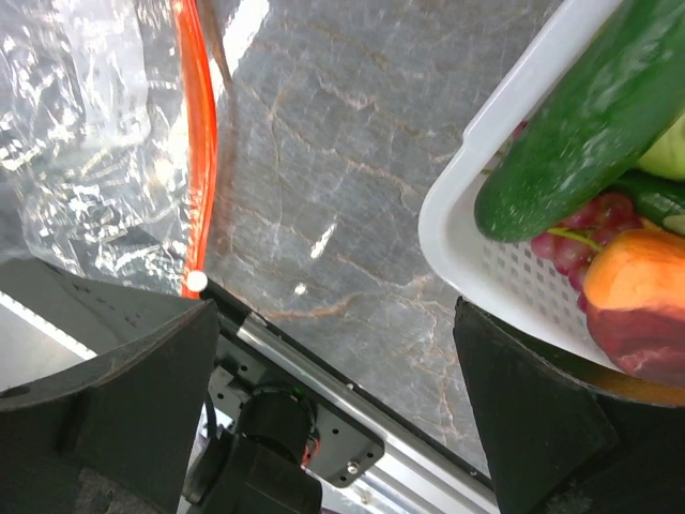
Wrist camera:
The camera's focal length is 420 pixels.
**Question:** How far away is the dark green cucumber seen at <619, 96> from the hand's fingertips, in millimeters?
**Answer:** 134 millimeters

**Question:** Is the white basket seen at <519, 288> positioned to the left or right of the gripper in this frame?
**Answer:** Right

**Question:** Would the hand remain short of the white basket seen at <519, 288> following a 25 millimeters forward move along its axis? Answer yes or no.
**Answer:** Yes

